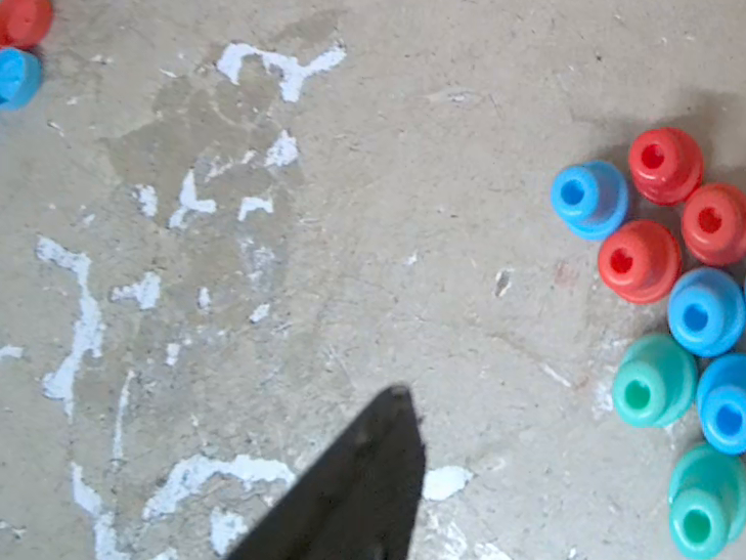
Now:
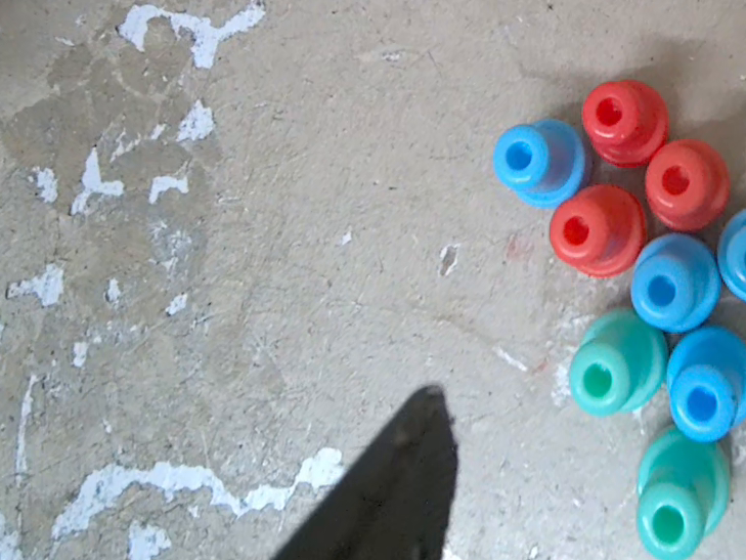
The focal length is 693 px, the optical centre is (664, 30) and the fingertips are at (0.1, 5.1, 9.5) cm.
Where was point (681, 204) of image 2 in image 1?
[713, 241]
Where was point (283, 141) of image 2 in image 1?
[359, 170]
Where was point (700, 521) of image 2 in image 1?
[725, 529]
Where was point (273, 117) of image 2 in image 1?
[350, 148]
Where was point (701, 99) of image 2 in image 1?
[732, 147]
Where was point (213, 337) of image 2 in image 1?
[291, 344]
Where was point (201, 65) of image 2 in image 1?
[288, 98]
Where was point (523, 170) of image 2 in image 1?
[576, 205]
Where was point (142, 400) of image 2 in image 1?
[226, 398]
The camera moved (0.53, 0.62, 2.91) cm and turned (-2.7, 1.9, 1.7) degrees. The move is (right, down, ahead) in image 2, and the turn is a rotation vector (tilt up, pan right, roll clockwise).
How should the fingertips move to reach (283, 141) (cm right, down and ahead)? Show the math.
Match in image 1: (359, 170)
Lens distortion: small
Without the rotation = (359, 170) rotated by (2.7, -1.9, -1.7) degrees = (338, 148)
Shift in x = 338 − 283 = 55 px
Pixels from centre = 338 − 664 = -326 px
Depth = (focal length × move right − pixels from centre × move ahead) / shift = (693 × 0.53 − (-326) × 2.91) / 55 = (367.29 − (-948.66)) / 55 = 1315.95 / 55 = 23.9 cm
Right of the camera ≈ -13.1 cm
Down from the camera ≈ 3.6 cm
From the fingertips = (right, down, depth) − fingertips = (-13.1, 3.6, 23.9) − (0.1, 5.1, 9.5) = (-13.2, -1.5, 14.4) cm
Between the fingers? no
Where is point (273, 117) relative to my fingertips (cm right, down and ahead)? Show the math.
Match in image 1: (350, 148)
Lens distortion: small
Without the rotation = (350, 148) rotated by (2.7, -1.9, -1.7) degrees = (327, 126)
Shift in x = 327 − 273 = 54 px
Pixels from centre = 327 − 664 = -337 px
Depth = (focal length × move right − pixels from centre × move ahead) / shift = (693 × 0.53 − (-337) × 2.91) / 54 = (367.29 − (-980.67)) / 54 = 1347.96 / 54 = 25.0 cm
Right of the camera ≈ -14.1 cm
Down from the camera ≈ 2.9 cm
From the fingertips = (right, down, depth) − fingertips = (-14.1, 2.9, 25.0) − (0.1, 5.1, 9.5) = (-14.2, -2.2, 15.5) cm
Between the fingers? no
